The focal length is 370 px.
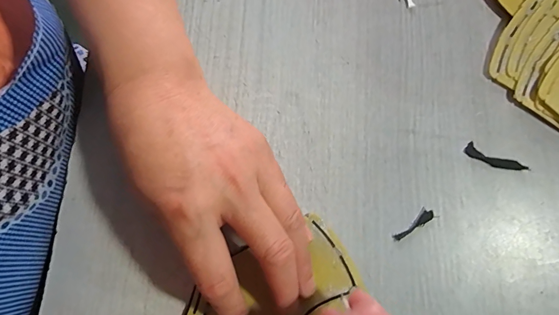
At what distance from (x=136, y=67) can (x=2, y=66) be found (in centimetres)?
6.2

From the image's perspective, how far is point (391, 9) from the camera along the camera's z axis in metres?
0.289

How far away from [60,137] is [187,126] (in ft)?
0.312

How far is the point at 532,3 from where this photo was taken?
11.10 inches

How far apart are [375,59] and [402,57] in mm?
20

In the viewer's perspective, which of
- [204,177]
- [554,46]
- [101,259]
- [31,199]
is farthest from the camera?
[554,46]

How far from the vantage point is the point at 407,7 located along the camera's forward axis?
289 millimetres

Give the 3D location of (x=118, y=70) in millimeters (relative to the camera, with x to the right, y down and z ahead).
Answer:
(-91, -50, 211)

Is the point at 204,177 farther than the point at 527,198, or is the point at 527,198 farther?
the point at 527,198

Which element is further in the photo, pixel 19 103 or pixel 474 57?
pixel 474 57

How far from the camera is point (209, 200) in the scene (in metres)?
0.188

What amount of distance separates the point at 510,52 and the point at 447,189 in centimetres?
11.6

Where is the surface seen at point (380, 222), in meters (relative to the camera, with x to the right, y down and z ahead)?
(0.068, 0.043, 0.250)

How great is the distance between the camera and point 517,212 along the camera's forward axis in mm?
253

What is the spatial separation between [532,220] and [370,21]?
18.2 centimetres

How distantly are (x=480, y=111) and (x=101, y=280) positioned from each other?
0.283 metres

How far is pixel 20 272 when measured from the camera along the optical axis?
221 millimetres

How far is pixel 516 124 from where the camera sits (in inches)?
10.61

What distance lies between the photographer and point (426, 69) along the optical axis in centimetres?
27.7

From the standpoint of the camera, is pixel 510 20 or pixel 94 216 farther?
pixel 510 20

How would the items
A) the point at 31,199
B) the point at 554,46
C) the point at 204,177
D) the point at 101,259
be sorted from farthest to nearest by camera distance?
the point at 554,46 → the point at 101,259 → the point at 31,199 → the point at 204,177

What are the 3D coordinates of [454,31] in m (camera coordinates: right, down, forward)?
(0.134, -0.097, 0.286)

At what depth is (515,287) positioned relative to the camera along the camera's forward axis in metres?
0.243
